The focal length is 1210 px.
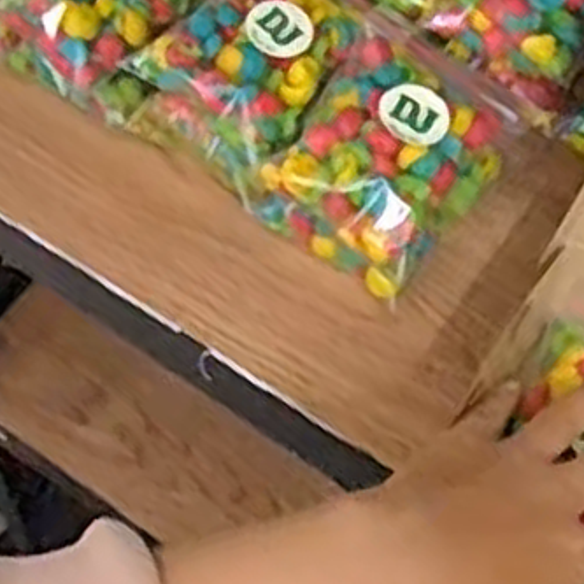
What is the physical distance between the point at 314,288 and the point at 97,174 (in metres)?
0.12

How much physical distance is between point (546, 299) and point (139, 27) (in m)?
0.21

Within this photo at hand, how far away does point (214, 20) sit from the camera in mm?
532

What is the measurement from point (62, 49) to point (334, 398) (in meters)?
0.20

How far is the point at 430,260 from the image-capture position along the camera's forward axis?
1.777ft

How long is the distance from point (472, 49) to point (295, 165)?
0.424 feet

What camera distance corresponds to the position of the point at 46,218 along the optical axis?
553mm

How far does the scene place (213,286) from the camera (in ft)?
1.76

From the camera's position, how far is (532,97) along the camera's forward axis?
576 mm

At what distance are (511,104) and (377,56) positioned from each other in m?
0.07

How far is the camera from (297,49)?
0.53 m

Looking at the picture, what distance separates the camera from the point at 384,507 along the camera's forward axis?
37.6cm

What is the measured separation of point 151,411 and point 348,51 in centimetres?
43.0

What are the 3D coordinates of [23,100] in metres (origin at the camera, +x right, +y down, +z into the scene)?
(-0.128, -0.091, 0.567)

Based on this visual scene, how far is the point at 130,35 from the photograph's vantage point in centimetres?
53.6

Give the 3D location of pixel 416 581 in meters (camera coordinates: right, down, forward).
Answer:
(0.036, 0.084, 0.370)

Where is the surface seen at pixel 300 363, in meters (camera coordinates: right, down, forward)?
(0.003, 0.030, 0.517)

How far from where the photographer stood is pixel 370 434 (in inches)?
19.68
